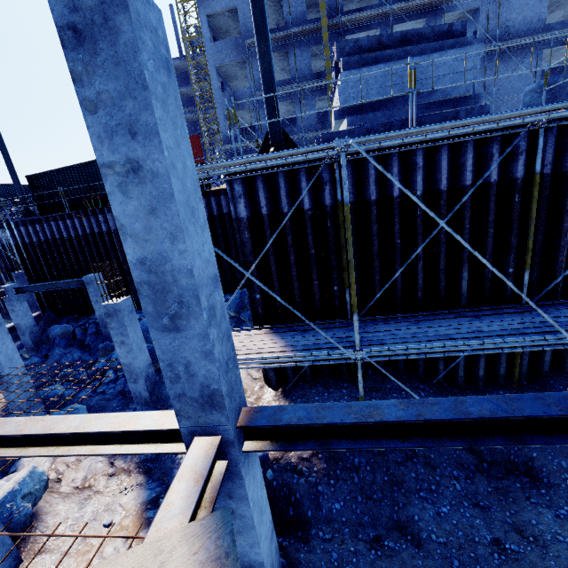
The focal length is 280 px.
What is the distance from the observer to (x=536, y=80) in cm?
2444

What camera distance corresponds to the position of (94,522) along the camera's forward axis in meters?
6.18

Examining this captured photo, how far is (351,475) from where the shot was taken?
579 cm

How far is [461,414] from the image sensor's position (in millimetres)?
2969

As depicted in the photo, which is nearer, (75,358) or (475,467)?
(475,467)

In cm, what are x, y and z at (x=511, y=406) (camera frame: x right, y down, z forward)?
(239, 128, 298)

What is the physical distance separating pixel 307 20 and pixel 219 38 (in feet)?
36.1

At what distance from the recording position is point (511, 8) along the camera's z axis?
23.2m

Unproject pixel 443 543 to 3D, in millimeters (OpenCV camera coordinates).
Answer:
(2682, 4370, 4781)

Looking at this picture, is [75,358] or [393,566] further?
[75,358]

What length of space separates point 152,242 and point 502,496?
7.46m

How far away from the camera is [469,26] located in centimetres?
2569

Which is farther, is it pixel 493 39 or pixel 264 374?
pixel 493 39

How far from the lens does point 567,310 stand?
6238mm

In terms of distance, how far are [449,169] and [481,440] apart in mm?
5377

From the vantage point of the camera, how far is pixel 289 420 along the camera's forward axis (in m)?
3.24

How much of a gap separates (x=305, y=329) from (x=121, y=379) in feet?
29.9

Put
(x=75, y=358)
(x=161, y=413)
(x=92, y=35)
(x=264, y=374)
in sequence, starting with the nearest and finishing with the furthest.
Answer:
(x=92, y=35), (x=161, y=413), (x=264, y=374), (x=75, y=358)

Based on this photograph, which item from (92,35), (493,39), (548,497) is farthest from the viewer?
(493,39)

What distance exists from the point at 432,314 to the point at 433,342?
1.61 m

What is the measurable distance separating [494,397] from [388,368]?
4.70 meters

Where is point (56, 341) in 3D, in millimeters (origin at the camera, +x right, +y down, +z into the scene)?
(-12581, 3164, 15695)

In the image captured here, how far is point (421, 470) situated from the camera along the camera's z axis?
5695mm
